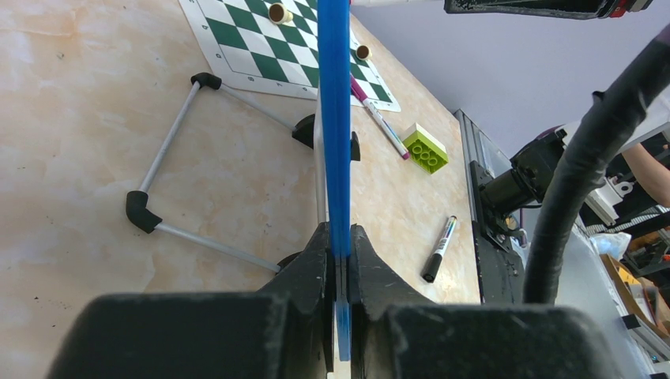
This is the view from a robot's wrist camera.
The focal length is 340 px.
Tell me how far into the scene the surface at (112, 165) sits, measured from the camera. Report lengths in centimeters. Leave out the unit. 20.0
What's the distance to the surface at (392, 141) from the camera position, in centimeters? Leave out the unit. 46.8
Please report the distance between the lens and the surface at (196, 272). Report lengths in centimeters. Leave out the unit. 19.9
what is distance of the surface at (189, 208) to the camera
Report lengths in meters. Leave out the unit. 0.218
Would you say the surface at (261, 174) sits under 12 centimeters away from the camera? No
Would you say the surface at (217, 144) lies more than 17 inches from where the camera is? No
